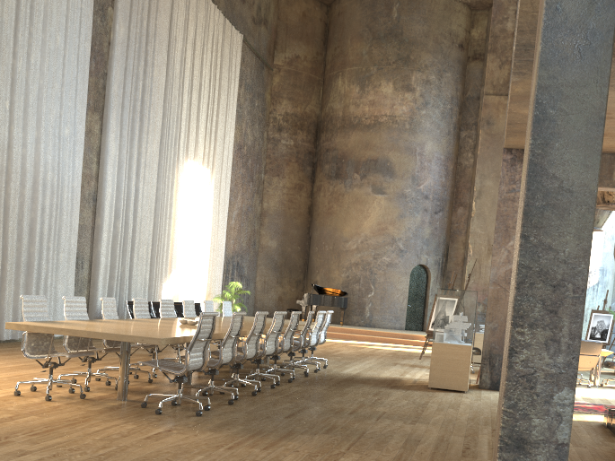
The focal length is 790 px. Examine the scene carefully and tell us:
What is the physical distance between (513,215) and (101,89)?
8743 mm

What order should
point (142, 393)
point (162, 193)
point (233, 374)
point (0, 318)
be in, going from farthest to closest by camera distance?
point (162, 193) → point (0, 318) → point (233, 374) → point (142, 393)

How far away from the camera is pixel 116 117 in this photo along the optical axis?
55.2 ft

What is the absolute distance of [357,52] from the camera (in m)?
27.6

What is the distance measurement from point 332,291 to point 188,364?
59.9 feet

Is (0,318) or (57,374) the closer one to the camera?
(57,374)

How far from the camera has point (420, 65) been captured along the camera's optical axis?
27.1 m

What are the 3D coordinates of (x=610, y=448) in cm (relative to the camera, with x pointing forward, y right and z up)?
(764, 304, -218)

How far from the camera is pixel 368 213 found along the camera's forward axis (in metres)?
26.8

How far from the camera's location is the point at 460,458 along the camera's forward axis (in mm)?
6491

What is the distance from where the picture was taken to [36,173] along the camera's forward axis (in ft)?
45.7

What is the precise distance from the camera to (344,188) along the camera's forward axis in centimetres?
2728

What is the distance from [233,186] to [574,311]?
799 inches

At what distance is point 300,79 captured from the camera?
28639 millimetres

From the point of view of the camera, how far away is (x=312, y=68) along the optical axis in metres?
29.0

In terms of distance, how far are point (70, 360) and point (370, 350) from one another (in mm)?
9771

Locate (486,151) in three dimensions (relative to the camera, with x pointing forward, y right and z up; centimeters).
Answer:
(1971, 437, 191)

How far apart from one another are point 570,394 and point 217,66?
18.7 m

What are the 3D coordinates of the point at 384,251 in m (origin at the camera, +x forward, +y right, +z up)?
(26.58, 2.59, -0.72)

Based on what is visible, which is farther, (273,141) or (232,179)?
(273,141)

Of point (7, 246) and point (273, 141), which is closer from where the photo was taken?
point (7, 246)

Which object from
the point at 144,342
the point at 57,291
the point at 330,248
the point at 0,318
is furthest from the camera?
the point at 330,248

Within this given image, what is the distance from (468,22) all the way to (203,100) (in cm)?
1135
